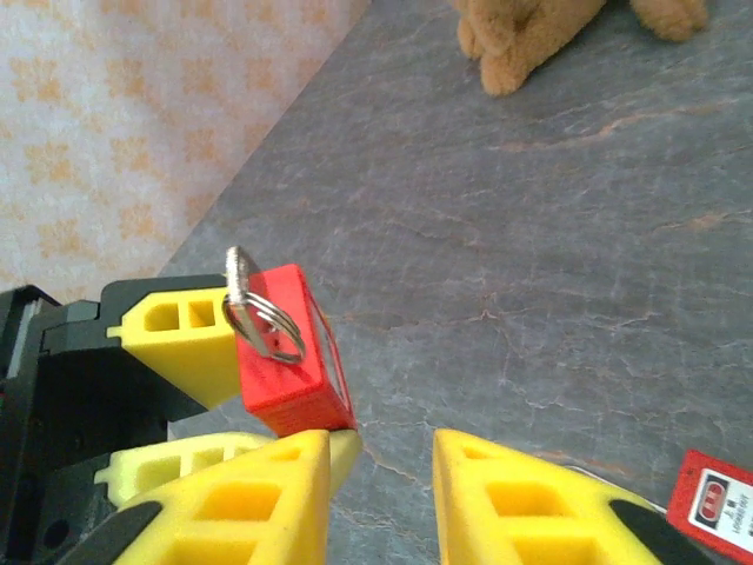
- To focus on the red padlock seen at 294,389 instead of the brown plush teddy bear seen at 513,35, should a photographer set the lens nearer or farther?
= nearer
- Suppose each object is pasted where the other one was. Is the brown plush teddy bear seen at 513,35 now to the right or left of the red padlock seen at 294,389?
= left
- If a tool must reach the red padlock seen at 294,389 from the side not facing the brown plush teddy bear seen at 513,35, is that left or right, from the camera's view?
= left
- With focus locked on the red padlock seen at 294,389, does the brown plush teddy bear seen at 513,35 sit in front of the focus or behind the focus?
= behind the focus
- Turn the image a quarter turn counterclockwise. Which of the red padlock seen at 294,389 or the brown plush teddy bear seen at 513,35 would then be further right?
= the red padlock
